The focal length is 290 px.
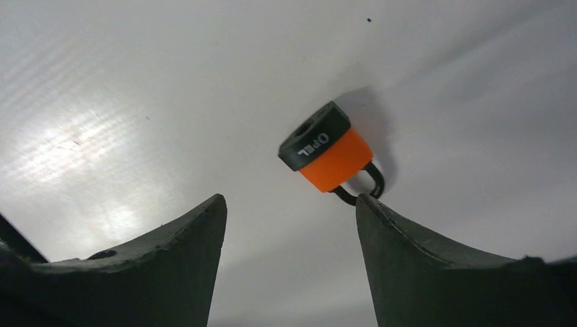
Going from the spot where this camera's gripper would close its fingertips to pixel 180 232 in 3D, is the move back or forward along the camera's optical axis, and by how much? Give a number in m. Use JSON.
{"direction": "back", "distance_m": 0.054}

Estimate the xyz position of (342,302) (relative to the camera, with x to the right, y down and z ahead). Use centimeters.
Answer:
(4.5, 12.1, 25.5)

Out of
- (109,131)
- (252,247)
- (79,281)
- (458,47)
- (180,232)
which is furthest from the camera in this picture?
(252,247)

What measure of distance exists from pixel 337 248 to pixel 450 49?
156 mm

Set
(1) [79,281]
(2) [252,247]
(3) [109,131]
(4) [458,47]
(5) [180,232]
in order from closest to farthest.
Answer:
1. (1) [79,281]
2. (5) [180,232]
3. (4) [458,47]
4. (3) [109,131]
5. (2) [252,247]

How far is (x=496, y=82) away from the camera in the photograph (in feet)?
0.552

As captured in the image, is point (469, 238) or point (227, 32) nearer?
point (227, 32)

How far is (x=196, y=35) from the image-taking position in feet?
0.574

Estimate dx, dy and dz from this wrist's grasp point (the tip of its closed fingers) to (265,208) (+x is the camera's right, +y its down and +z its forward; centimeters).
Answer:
(-1.9, 1.6, 7.3)

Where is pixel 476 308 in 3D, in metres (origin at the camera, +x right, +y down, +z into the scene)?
(0.036, 0.028, 0.056)

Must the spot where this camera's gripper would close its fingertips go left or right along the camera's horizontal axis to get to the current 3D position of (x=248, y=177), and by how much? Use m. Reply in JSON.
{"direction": "left", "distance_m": 0.030}

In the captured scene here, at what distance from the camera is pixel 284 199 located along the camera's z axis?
21.7 cm

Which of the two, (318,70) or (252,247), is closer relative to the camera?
(318,70)

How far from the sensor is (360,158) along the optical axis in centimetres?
17.5

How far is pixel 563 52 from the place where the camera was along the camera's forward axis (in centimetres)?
15.9

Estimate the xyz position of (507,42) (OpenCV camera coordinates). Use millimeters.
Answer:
(119, -67, 159)

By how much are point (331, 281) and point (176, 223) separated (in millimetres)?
177

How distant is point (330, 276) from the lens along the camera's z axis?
24.4 cm

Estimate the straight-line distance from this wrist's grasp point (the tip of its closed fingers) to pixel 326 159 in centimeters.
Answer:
3.8

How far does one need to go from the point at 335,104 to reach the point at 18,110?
227 mm

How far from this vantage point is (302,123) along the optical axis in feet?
0.626

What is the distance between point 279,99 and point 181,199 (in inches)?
4.41

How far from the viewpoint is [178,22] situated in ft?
0.567

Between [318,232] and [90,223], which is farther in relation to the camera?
[90,223]

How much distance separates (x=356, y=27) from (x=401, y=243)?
0.417 feet

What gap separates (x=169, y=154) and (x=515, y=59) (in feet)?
0.739

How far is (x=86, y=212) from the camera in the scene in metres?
0.244
